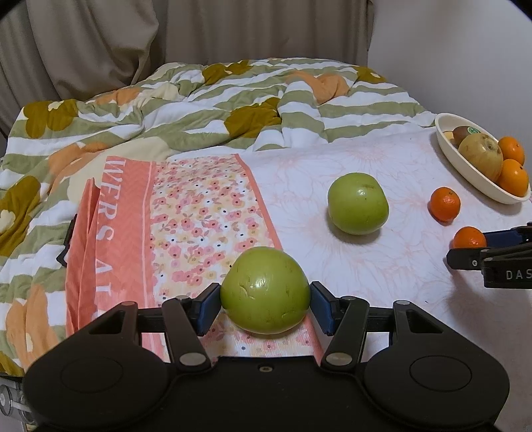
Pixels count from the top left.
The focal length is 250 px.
Find the true width of the green apple at pixel (265, 294). Give it in mm. No need to be exact.
=> ~51 millimetres.
Which object lies further away from the lens, the orange flowered cloth at pixel (186, 213) or the green apple at pixel (265, 294)?
=> The orange flowered cloth.
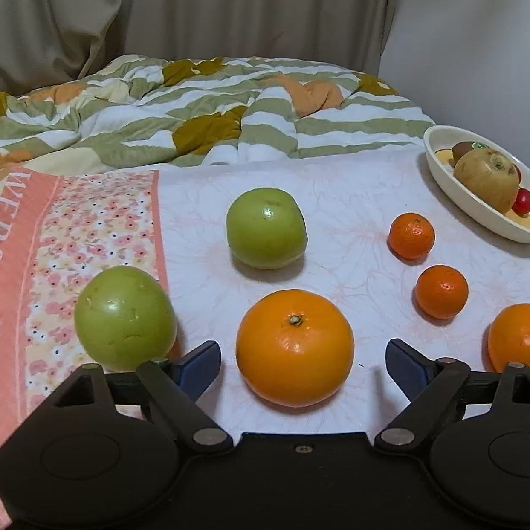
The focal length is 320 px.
Find the true width of the large orange at pixel (294, 347). Give it in mm. No need to be exact.
=> ~56 millimetres.
Which object lies further away from the lens, the rumpled striped quilt at pixel (176, 103) or the pink floral cloth at pixel (91, 231)?
=> The rumpled striped quilt.
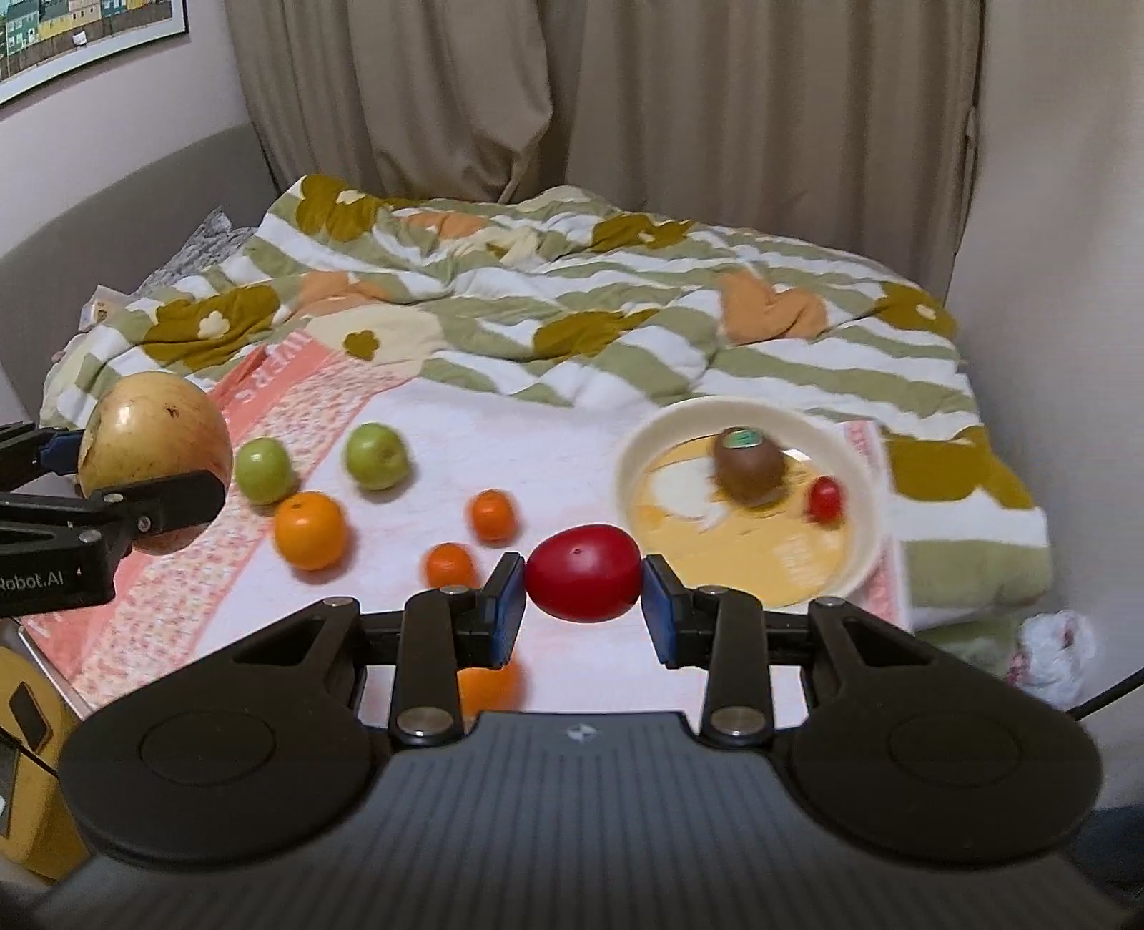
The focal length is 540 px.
Find the true width of the kiwi at pixel (749, 466). Give it in mm. No need to be exact.
=> ~54 millimetres.
Which object lies further away from the lens, the kiwi at pixel (749, 466) or the rumpled striped floral quilt at pixel (573, 315)?
=> The rumpled striped floral quilt.
